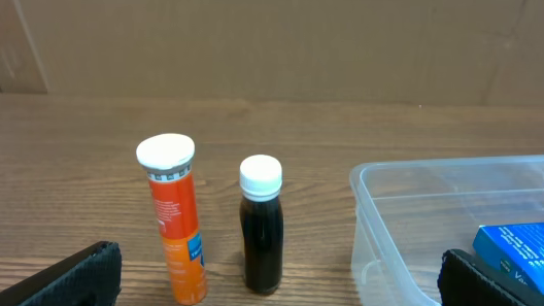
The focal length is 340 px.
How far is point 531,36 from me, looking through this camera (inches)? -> 21.0 inches.
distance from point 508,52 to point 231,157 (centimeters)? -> 49.8 centimeters.
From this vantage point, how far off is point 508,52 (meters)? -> 0.549 meters.
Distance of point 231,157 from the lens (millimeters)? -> 453 millimeters.
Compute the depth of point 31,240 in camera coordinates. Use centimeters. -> 32.5 centimeters.
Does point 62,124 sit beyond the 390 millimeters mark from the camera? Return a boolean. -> True
